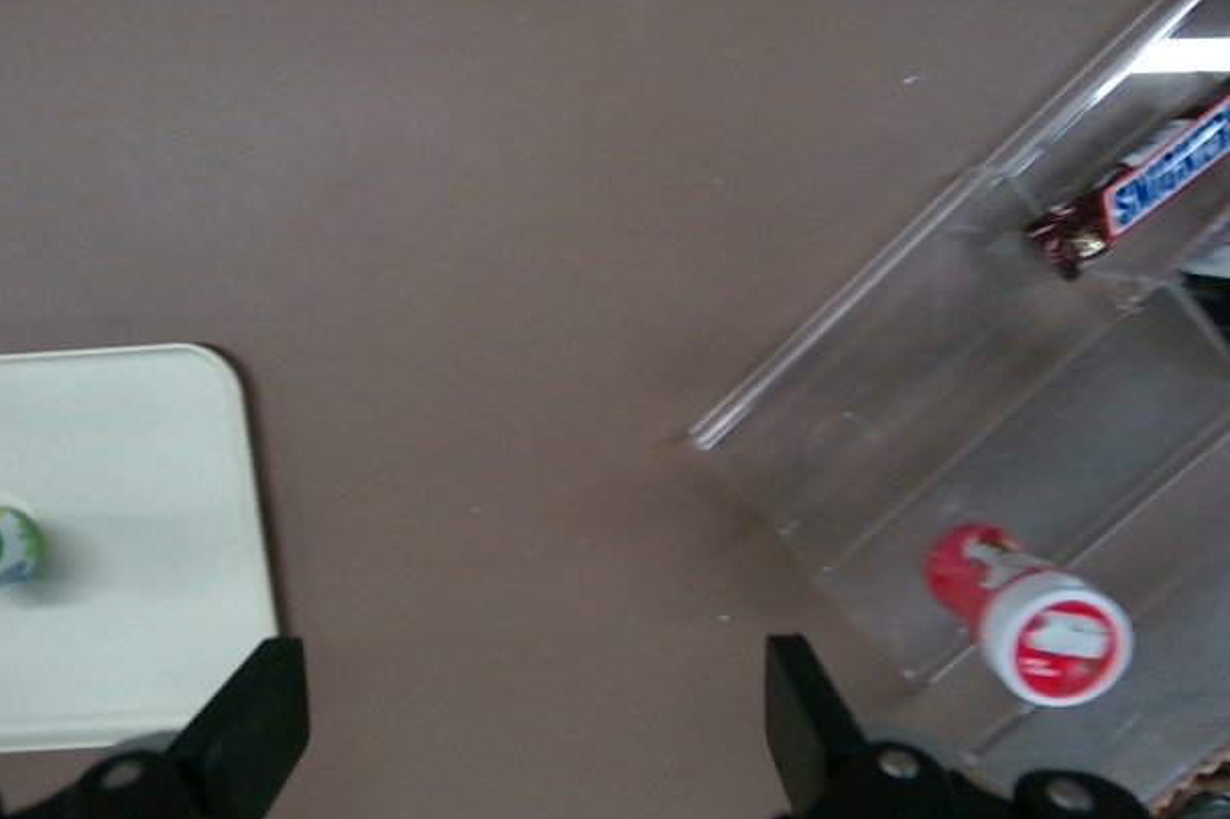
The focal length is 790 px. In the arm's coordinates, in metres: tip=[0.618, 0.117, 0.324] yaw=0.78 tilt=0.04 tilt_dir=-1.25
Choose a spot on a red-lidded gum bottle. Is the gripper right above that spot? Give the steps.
Red-lidded gum bottle: pixel (1027, 620)
Where the gripper would land: (584, 374)
Error right in the image ≈ 0.187 m
Error up in the image ≈ -0.080 m
Image right, in the arm's axes = (cos(yaw), sin(yaw)) = (cos(0.78), sin(0.78)) = (0.711, 0.703)
Image up, in the arm's axes = (-sin(yaw), cos(yaw)) = (-0.703, 0.711)
Move = error right × image right + error up × image up = 0.187 × (0.711, 0.703) + (-0.080) × (-0.703, 0.711) = (0.189, 0.075) m
Target = tip + move = (0.618, 0.117) + (0.189, 0.075) = (0.807, 0.192) m
Length of the move = √(0.189² + 0.075²) = 0.203 m
Lined up (within 0.02 m)? 0.203 ≥ 0.02, so no
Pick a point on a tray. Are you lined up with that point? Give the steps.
Tray: pixel (135, 474)
Where the gripper would land: (584, 374)
Error right in the image ≈ -0.287 m
Error up in the image ≈ -0.060 m
Image right, in the arm's axes = (cos(yaw), sin(yaw)) = (cos(0.78), sin(0.78)) = (0.711, 0.703)
Image up, in the arm's axes = (-sin(yaw), cos(yaw)) = (-0.703, 0.711)
Move = error right × image right + error up × image up = -0.287 × (0.711, 0.703) + (-0.060) × (-0.703, 0.711) = (-0.162, -0.244) m
Target = tip + move = (0.618, 0.117) + (-0.162, -0.244) = (0.456, -0.127) m
Length of the move = √((-0.162)² + (-0.244)²) = 0.293 m
Lined up (within 0.02 m)? 0.293 ≥ 0.02, so no
